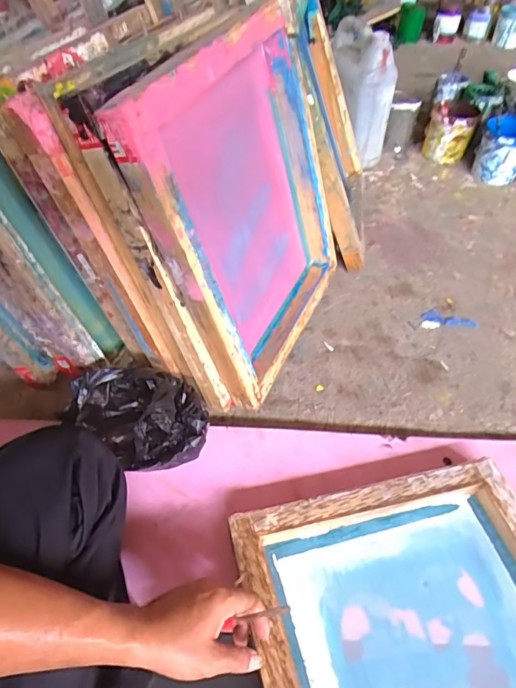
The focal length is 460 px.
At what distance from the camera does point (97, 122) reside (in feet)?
1.483

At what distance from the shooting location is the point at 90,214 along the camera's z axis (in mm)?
562

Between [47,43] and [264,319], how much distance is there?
0.480 meters

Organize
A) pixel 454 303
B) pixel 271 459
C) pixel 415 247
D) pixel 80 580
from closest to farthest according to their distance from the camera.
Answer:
1. pixel 80 580
2. pixel 271 459
3. pixel 454 303
4. pixel 415 247

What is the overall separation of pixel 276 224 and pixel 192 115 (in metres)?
0.277

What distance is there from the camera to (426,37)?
1.801 metres

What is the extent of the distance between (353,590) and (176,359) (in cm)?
39.0

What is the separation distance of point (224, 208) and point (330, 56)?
1.879 ft

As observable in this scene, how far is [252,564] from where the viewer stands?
55.3 cm

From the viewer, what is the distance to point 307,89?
0.713m

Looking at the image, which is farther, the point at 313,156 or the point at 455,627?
the point at 313,156

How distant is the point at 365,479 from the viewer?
66.6cm

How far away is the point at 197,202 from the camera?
56.6cm

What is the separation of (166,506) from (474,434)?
0.472 m

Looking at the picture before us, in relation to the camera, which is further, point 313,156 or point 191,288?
point 313,156

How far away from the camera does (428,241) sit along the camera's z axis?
1040 millimetres

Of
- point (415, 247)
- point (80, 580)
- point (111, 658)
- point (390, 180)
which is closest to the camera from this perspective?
point (111, 658)

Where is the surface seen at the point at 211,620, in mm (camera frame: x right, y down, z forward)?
(-46, 271, 453)

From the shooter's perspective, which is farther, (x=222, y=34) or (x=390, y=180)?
(x=390, y=180)

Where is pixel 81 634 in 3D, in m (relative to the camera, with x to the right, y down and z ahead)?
(-0.152, 0.249, 0.395)

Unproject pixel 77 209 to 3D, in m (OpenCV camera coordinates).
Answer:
(-0.210, -0.156, 0.537)

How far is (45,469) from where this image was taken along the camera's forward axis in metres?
0.469

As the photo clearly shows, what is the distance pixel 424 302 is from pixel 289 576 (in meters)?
0.580
